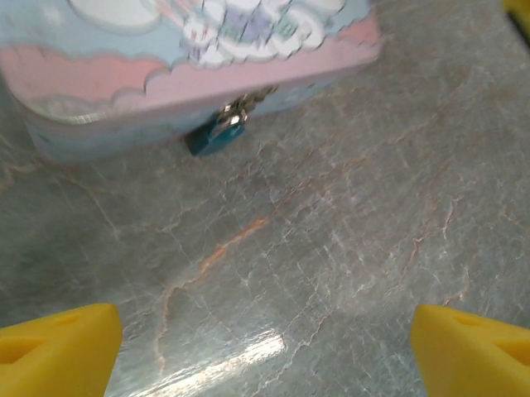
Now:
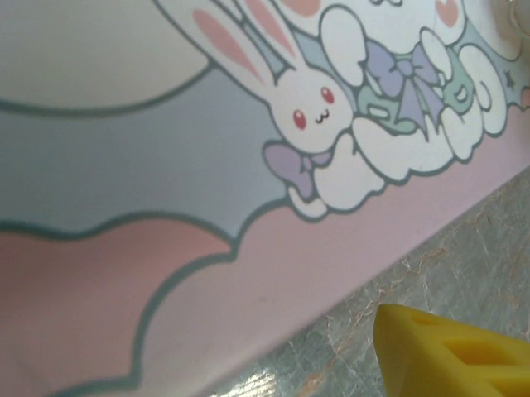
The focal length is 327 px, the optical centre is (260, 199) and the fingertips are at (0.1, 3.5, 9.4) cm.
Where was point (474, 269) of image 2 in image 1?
[394, 176]
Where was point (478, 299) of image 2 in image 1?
[396, 197]
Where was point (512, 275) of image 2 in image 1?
[431, 186]
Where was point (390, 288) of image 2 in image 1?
[318, 176]
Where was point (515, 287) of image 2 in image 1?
[434, 194]
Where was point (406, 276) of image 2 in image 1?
[331, 171]
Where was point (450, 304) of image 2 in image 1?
[370, 196]
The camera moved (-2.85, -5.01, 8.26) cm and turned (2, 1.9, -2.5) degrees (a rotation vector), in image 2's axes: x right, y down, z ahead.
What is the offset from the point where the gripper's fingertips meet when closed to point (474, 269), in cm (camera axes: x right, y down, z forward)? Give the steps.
In image 1: (394, 176)
Lens distortion: small
Corrected for the turn = (394, 176) rotated by (-2, -1.9, 2.5) degrees = (382, 193)
Parallax in x = 382 − 474 = -92 px
Pixels from centre = 382 − 260 = 122 px
Depth = (focal length × move right − pixels from centre × move ahead) ÷ parallax = (327 × (-2.85) − 122 × 8.26) ÷ (-92) = (-931.95 − 1007.72) ÷ (-92) = -1939.67 ÷ (-92) = 21.1 cm
Right of the camera ≈ 14.0 cm
Down from the camera ≈ 4.6 cm
Offset = (right, down, depth) − fingertips = (14.0, 4.6, 21.1) − (0.1, 3.5, 9.4) = (13.9, 1.1, 11.7) cm
Between the fingers? no
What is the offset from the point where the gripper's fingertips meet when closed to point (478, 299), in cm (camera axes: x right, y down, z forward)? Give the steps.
In image 1: (396, 197)
Lens distortion: small
Corrected for the turn = (396, 197) rotated by (-2, -1.9, 2.5) degrees = (383, 214)
Parallax in x = 383 − 478 = -95 px
Pixels from centre = 383 − 260 = 123 px
Depth = (focal length × move right − pixels from centre × move ahead) ÷ parallax = (327 × (-2.85) − 123 × 8.26) ÷ (-95) = (-931.95 − 1015.98) ÷ (-95) = -1947.93 ÷ (-95) = 20.5 cm
Right of the camera ≈ 13.8 cm
Down from the camera ≈ 6.4 cm
Offset = (right, down, depth) − fingertips = (13.8, 6.4, 20.5) − (0.1, 3.5, 9.4) = (13.7, 2.9, 11.1) cm
Between the fingers? no
